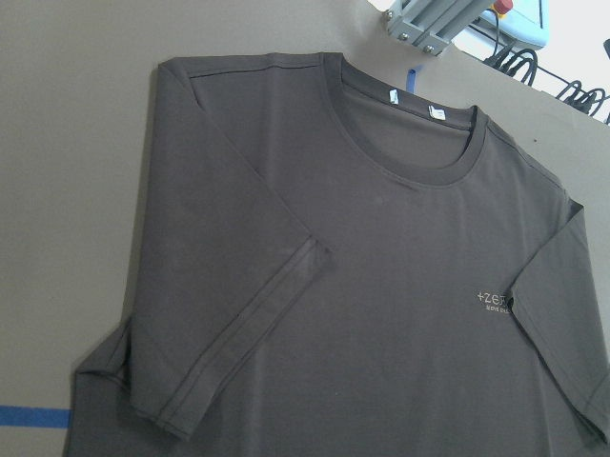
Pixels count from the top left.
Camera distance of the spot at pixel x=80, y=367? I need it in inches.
It's about 10.1 in away.

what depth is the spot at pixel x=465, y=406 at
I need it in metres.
Around 0.376 m.

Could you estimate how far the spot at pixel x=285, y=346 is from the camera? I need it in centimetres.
31.8 cm from the camera.

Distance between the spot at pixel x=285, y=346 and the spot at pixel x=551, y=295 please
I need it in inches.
About 12.0 in.

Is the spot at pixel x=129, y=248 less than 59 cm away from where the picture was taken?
Yep

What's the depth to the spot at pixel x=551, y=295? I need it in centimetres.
About 46.0 cm.

